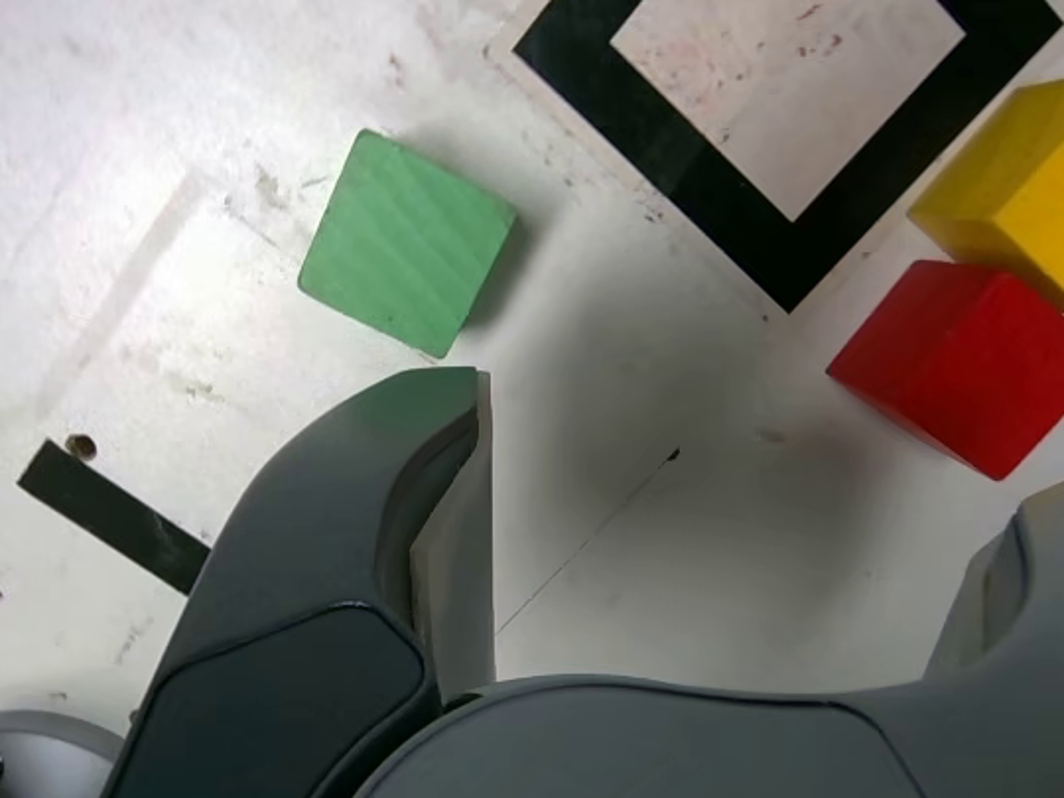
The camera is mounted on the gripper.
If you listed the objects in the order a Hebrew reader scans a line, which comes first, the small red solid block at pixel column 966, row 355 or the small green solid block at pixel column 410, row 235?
the small red solid block
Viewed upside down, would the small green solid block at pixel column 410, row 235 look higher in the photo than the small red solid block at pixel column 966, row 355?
no
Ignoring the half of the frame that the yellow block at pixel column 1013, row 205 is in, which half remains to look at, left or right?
left
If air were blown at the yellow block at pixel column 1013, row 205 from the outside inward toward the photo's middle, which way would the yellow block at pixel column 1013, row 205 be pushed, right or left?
left
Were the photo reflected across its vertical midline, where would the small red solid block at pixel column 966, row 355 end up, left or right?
left
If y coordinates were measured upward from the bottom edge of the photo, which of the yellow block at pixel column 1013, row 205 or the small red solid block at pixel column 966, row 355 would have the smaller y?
the small red solid block
